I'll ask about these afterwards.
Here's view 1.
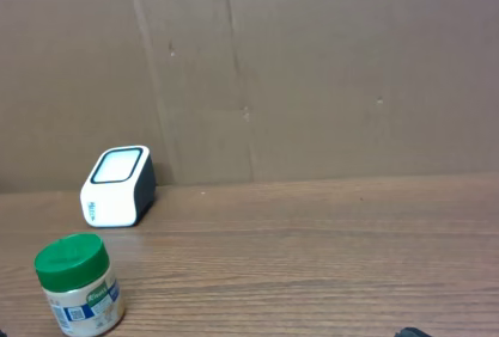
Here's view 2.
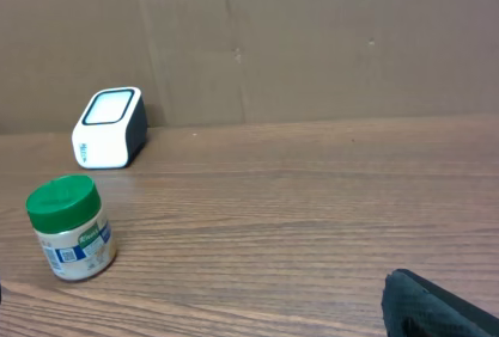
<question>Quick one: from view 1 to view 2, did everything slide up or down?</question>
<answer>Up.</answer>
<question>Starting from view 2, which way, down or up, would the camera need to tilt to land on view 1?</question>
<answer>Up.</answer>
